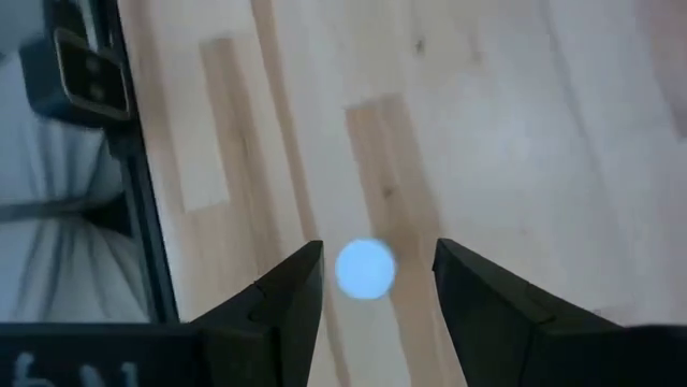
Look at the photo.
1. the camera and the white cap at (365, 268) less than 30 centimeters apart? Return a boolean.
True
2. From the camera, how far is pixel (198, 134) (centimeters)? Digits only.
24.3
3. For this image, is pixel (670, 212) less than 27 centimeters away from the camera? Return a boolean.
True
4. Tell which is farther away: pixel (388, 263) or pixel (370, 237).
pixel (370, 237)
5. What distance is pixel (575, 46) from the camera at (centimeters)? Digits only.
20.0
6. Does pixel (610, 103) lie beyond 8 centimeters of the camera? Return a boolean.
True
